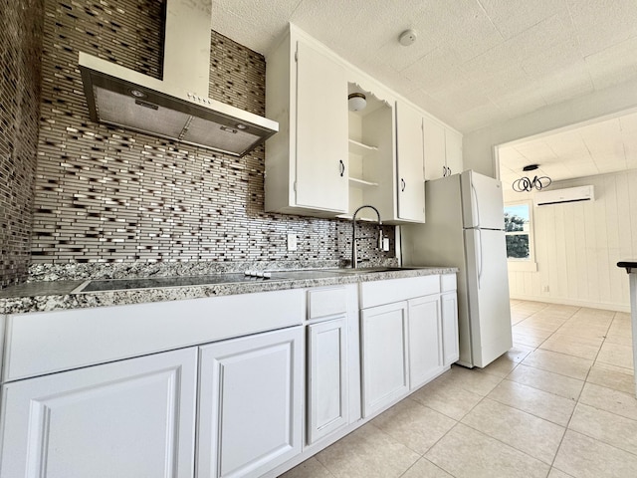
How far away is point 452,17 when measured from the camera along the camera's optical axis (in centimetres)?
170

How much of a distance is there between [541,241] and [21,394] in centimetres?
718

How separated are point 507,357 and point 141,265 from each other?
3.11 m

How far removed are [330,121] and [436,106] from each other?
1393 mm

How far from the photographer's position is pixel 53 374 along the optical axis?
74 centimetres

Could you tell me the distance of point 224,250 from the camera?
1675 mm

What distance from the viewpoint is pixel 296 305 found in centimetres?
124

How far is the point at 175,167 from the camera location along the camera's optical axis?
1545mm

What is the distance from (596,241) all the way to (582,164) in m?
1.55

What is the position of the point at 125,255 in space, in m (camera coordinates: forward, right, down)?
(1.35, -0.94, 0.08)

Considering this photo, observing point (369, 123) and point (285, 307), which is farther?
point (369, 123)

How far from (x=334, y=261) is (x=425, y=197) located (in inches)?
45.4

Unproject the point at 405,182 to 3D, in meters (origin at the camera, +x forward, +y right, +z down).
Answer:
(2.46, 0.78, -0.50)

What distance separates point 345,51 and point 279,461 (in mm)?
2445

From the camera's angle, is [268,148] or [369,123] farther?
[369,123]

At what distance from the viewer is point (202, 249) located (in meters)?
1.59

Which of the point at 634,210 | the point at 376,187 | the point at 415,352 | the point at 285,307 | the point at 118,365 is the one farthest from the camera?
the point at 634,210

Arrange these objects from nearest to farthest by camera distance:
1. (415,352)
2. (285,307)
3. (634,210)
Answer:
(285,307) → (415,352) → (634,210)

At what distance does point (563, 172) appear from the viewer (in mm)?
4816

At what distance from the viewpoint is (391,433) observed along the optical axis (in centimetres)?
153

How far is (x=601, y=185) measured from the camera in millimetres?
4906

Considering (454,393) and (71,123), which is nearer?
(71,123)

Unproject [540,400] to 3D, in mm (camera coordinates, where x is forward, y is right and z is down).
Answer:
(1843, 1484, 1079)
